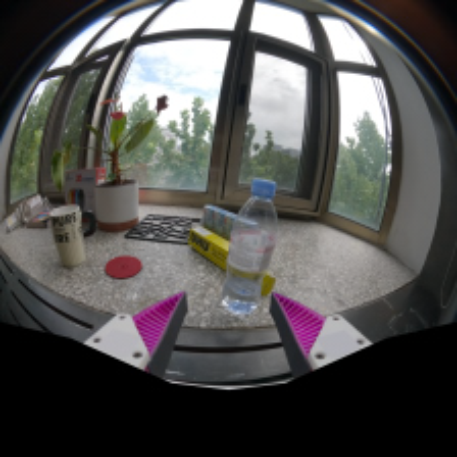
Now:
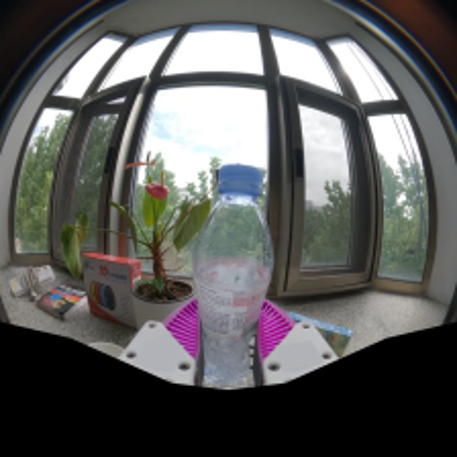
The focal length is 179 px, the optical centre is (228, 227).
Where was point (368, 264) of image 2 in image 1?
[314, 194]
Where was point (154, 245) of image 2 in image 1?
[113, 152]
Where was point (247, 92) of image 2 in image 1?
[213, 43]
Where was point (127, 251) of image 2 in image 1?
hidden
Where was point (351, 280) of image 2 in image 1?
[294, 205]
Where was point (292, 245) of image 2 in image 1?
[230, 160]
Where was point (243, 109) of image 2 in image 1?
[206, 56]
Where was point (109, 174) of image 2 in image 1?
[90, 113]
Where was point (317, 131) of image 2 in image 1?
[273, 74]
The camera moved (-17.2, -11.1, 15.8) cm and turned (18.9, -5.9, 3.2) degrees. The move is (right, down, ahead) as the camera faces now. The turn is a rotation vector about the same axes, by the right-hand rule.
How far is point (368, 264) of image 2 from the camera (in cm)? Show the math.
Match in image 1: (314, 194)
Lens distortion: too large to triangulate
Estimated depth ≈ 70.2 cm
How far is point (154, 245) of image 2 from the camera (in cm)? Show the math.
Match in image 1: (113, 152)
Lens distortion: too large to triangulate
Estimated depth ≈ 42.3 cm
